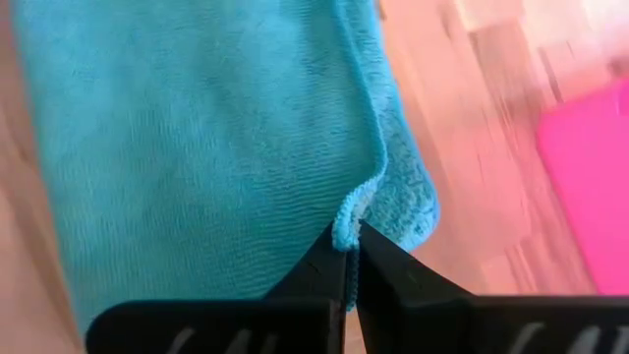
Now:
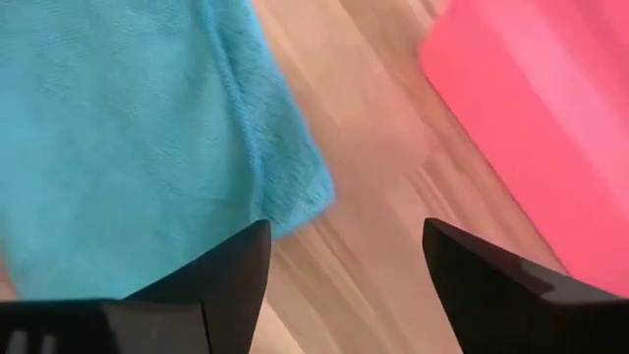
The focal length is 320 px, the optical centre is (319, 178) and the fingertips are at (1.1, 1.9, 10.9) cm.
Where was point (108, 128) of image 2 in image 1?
[201, 107]
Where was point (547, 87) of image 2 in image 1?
out of view
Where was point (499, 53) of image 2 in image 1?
out of view
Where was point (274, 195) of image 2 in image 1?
[382, 218]
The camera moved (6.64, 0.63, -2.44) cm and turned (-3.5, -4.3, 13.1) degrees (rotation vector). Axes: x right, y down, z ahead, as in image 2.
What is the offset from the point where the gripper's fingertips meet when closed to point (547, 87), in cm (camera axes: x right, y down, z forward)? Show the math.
Same point in image 1: out of view, so can't triangulate
Depth: about 12.8 cm
Right of the camera: about 9.3 cm
Down from the camera: about -3.7 cm
From the fingertips = (right, down, depth) - fingertips = (9.3, -3.7, 12.8) - (1.1, 1.9, 10.9) = (8.2, -5.6, 1.9) cm
Between the fingers? no
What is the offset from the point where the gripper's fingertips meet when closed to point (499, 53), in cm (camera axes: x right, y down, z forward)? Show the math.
Same point in image 1: out of view, so can't triangulate
Depth: about 13.0 cm
Right of the camera = (x - centre x) * depth / focal length = (499 - 319) * 13.0 / 320 = 7.3 cm
Down from the camera = (y - centre y) * depth / focal length = (53 - 178) * 13.0 / 320 = -5.1 cm
From the fingertips = (right, down, depth) - fingertips = (7.3, -5.1, 13.0) - (1.1, 1.9, 10.9) = (6.2, -7.0, 2.1) cm
Between the fingers? no
